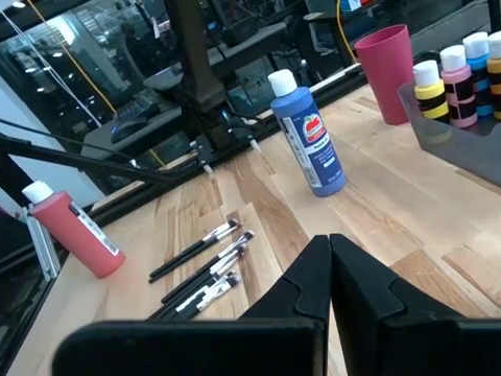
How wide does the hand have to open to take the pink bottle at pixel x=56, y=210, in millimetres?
52 mm
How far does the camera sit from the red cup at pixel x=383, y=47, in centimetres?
46.0 cm
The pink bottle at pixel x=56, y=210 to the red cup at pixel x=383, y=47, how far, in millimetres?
498 mm
